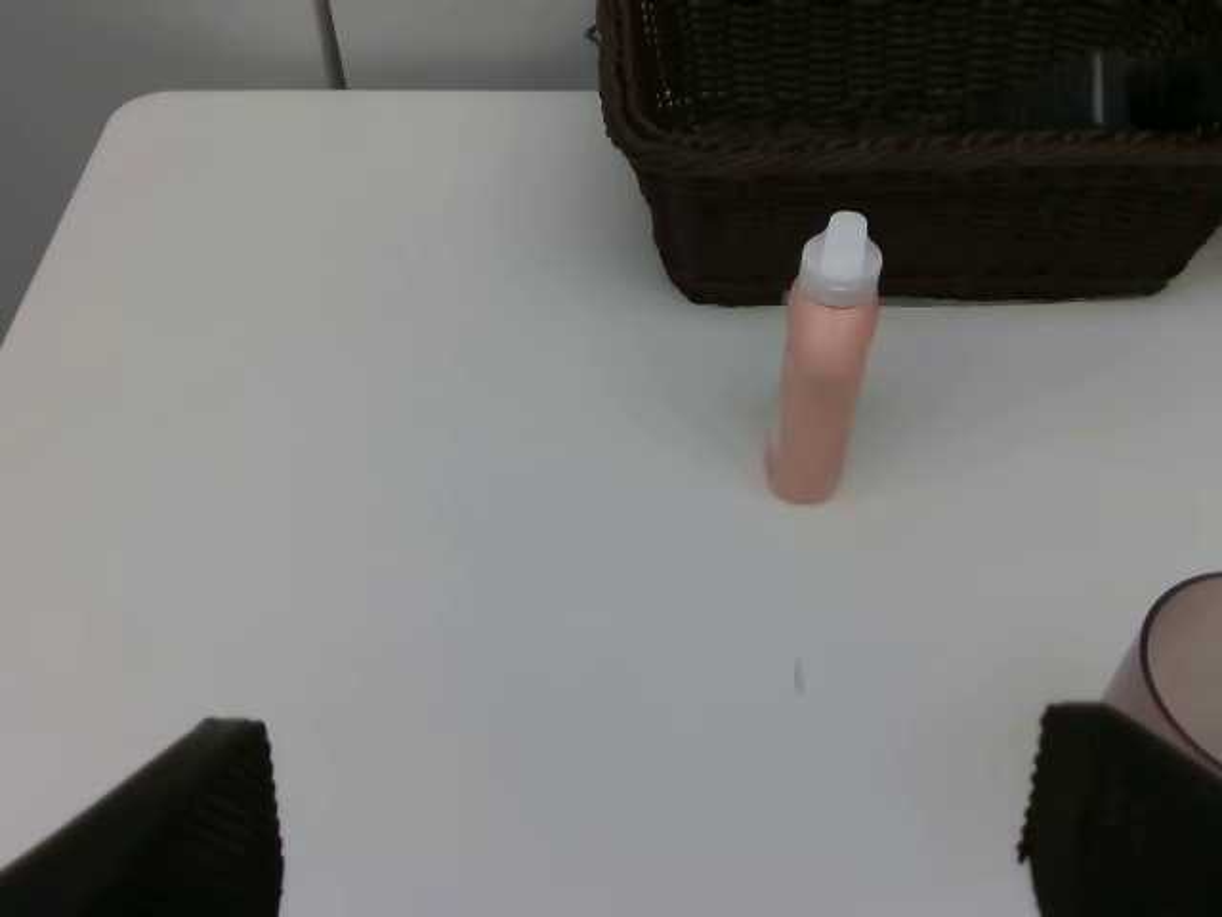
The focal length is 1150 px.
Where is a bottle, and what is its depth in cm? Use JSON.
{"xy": [833, 297], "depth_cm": 39.3}
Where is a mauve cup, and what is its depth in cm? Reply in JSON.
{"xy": [1165, 686], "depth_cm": 32.3}
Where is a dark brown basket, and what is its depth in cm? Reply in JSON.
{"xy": [760, 115], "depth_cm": 62.3}
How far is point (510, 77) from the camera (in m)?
0.69
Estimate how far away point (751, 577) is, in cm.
44.3
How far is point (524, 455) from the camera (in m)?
0.48
